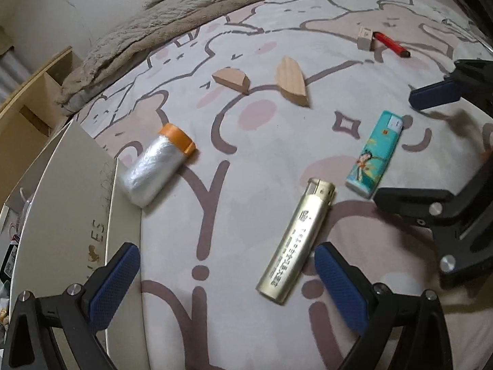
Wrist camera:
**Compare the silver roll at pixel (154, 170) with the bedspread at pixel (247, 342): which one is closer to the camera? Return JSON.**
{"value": "bedspread"}

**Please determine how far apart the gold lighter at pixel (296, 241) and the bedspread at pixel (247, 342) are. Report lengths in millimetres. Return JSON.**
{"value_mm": 71}

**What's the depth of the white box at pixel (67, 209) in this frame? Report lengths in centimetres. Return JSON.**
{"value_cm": 12.6}

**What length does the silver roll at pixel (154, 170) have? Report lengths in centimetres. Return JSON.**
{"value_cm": 8.5}

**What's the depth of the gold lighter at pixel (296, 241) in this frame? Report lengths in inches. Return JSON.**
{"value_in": 4.5}

